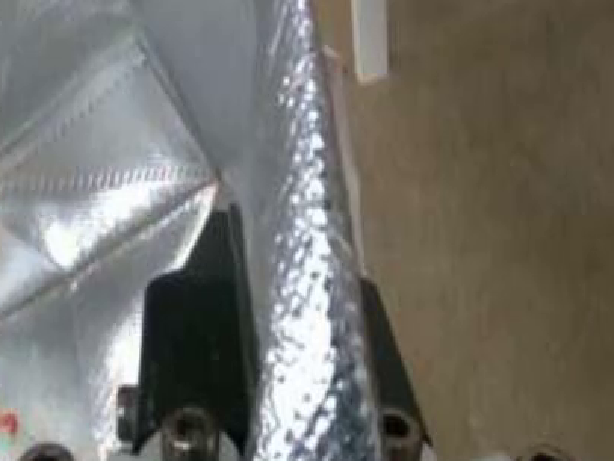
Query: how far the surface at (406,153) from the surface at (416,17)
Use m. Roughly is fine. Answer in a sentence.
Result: Measured in 3D, the distance from the surface at (406,153) to the surface at (416,17) is 0.24 m.
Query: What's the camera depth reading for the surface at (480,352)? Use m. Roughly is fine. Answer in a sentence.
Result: The surface at (480,352) sits 0.93 m from the camera.
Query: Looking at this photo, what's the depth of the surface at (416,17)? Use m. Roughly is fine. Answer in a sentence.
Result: Relative to the camera, the surface at (416,17) sits at a depth of 1.29 m.
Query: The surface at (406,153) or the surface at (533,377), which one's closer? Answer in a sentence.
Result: Of the surface at (533,377) and the surface at (406,153), the one in front from the camera's view is the surface at (533,377).
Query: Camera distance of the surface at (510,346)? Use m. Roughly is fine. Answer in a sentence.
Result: Looking through the camera, the surface at (510,346) is about 0.93 m away.
